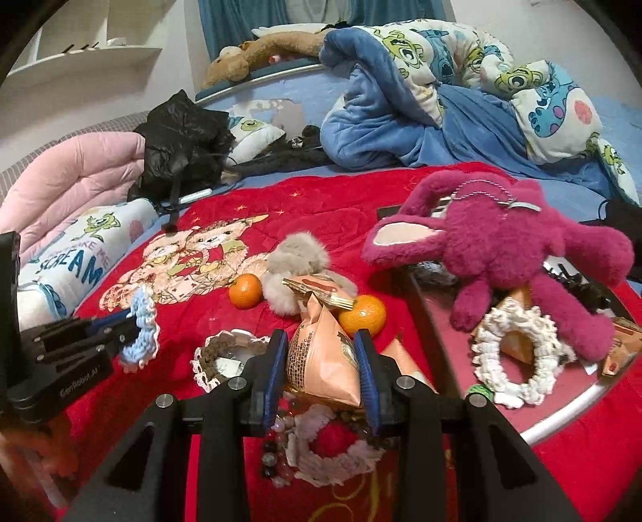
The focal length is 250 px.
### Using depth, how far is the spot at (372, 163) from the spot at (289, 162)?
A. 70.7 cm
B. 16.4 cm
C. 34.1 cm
C

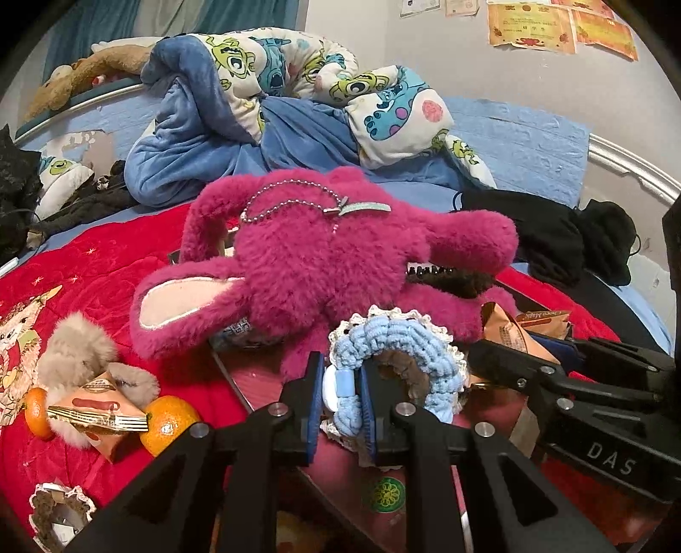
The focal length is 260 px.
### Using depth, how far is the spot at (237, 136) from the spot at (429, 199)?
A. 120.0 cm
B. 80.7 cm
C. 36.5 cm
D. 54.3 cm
D

